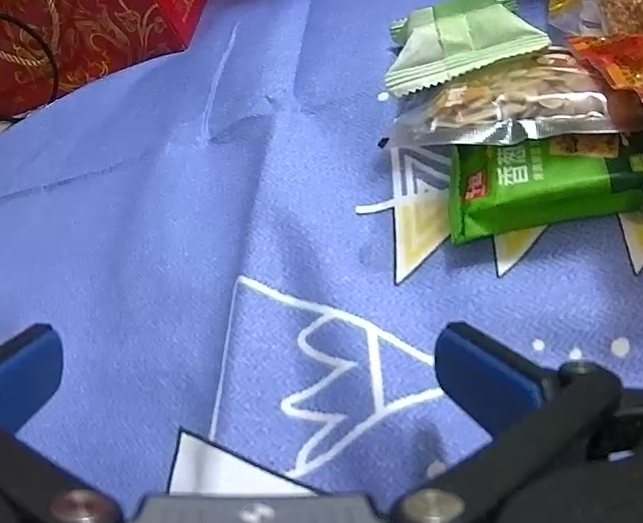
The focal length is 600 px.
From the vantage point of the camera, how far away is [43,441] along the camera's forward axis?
0.709 feet

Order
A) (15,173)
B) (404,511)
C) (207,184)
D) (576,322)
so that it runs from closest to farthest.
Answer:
(404,511)
(576,322)
(207,184)
(15,173)

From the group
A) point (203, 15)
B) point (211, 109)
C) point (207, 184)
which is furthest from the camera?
point (203, 15)

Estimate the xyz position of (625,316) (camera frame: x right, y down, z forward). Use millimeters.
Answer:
(92, 19, 163)

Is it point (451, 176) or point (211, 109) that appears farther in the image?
point (211, 109)

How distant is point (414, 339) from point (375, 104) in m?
0.123

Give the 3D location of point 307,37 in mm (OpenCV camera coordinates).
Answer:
(-6, -126, 320)

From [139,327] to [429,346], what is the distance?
0.120 meters

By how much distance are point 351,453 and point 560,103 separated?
12.7 centimetres

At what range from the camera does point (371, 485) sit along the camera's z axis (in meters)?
0.165

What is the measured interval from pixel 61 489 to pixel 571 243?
0.562 feet

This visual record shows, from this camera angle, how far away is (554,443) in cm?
7.7

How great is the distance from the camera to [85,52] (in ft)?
1.299

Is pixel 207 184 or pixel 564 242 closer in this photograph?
pixel 564 242

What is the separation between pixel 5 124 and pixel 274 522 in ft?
1.514

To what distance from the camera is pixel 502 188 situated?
18.9 cm

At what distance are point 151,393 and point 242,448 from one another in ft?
0.163

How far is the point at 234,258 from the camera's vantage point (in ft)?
0.792

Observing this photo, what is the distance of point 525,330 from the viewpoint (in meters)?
0.177

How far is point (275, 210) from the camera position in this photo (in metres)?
0.237

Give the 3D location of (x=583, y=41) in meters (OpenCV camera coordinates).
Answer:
(0.100, -0.079, 0.196)

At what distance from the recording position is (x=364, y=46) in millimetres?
294

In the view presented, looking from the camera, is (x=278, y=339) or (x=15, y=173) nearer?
(x=278, y=339)
